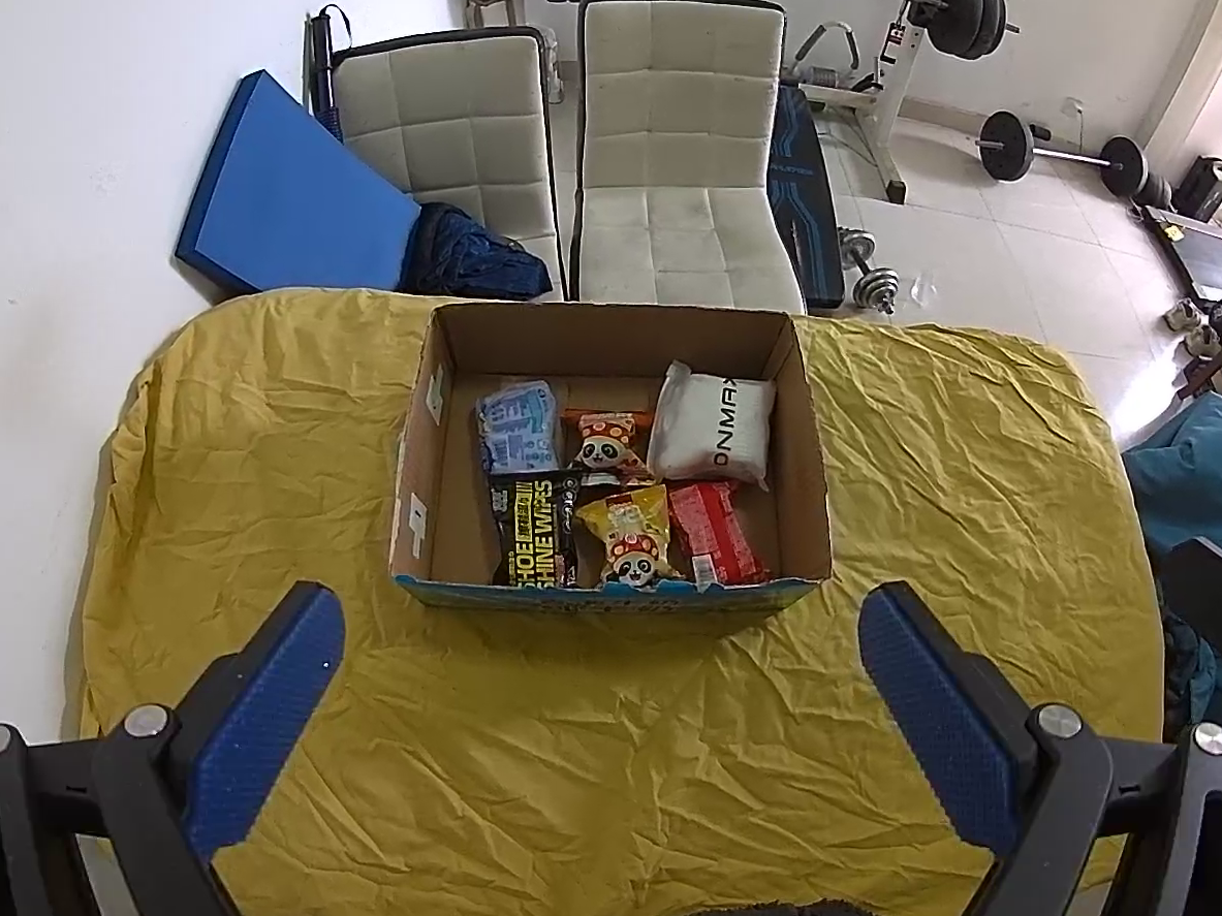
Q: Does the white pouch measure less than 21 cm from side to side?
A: Yes
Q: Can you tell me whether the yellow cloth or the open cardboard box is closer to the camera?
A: Looking at the yellow cloth and the open cardboard box, the camera sits closer to the yellow cloth.
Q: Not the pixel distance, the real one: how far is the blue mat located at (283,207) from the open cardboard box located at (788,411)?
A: The distance separating the blue mat and the open cardboard box is roughly 71 cm.
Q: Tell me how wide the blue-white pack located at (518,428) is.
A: The real width of the blue-white pack located at (518,428) is roughly 8 cm.
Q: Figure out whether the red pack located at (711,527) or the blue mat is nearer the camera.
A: Measured from the camera, the closer of the blue mat and the red pack located at (711,527) is the red pack.
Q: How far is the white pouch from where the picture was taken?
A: The distance between the lens and the white pouch is 56 cm.
